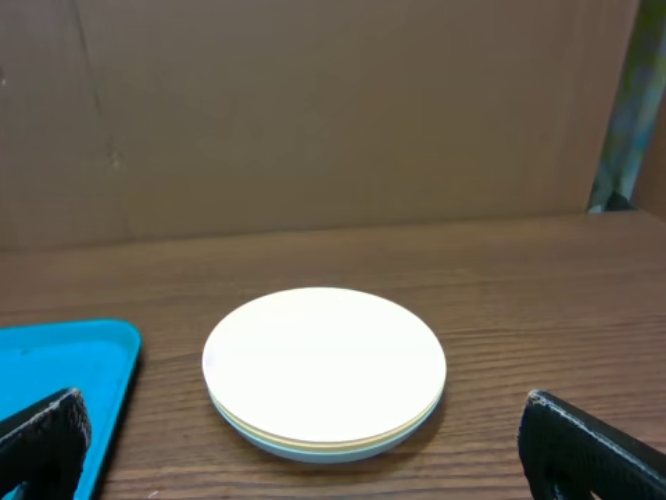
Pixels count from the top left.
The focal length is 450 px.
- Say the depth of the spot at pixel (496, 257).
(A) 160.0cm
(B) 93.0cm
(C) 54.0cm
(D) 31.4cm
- (C) 54.0cm
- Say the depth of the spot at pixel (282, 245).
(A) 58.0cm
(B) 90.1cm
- (A) 58.0cm
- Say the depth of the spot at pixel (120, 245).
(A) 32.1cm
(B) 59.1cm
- (B) 59.1cm
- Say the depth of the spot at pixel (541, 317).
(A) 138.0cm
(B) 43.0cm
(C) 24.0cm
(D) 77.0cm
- (B) 43.0cm
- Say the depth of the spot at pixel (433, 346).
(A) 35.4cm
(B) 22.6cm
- (A) 35.4cm
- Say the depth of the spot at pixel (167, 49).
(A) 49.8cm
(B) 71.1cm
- (A) 49.8cm
